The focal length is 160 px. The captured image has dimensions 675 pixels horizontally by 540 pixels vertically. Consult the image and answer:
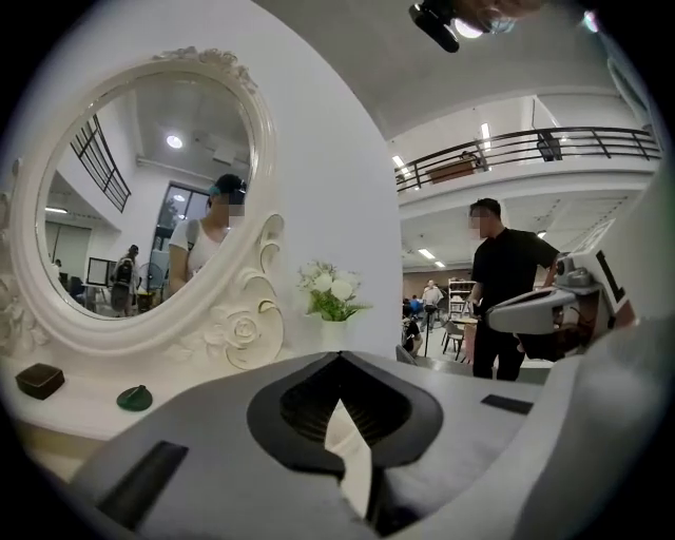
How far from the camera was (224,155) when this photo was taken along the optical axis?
0.263m

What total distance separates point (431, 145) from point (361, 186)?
14.142 ft

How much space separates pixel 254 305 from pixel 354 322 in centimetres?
35.0

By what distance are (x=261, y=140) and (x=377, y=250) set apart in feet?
1.828

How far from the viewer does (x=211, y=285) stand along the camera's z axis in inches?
8.44

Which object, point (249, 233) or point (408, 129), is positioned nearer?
point (249, 233)

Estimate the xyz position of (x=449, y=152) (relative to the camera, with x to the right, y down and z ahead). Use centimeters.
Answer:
(216.3, -228.1, 229.3)

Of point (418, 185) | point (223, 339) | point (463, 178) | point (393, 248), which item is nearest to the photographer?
point (223, 339)

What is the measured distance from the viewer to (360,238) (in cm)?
57.8

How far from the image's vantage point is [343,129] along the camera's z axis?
1.853ft

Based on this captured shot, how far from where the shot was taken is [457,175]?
2.189 meters

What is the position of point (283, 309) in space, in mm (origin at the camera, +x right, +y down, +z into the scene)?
(-125, 91, 345)

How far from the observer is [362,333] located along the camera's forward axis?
55.5cm

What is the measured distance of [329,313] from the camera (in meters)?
0.325

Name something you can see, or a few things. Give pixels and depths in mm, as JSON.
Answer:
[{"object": "vase", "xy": [333, 333], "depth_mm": 327}]

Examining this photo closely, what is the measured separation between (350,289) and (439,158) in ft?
12.382

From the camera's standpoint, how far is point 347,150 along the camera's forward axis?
22.37 inches

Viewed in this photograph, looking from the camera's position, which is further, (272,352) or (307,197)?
(307,197)
